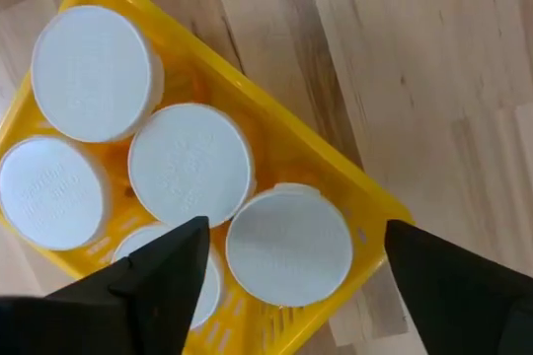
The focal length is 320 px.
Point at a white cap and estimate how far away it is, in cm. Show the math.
Location: (50, 182)
Opposite edges: (52, 137), (52, 248)
Apparent size = 248 − 137 = 111 px
Actual size ≈ 4.1 cm
Distance = focal length × actual size / apparent size = 320 × 4.1 / 111 = 11.8 cm
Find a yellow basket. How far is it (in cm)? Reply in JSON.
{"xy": [250, 325], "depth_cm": 14.9}
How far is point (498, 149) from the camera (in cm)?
15.6
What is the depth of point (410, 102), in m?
0.157
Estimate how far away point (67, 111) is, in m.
0.106
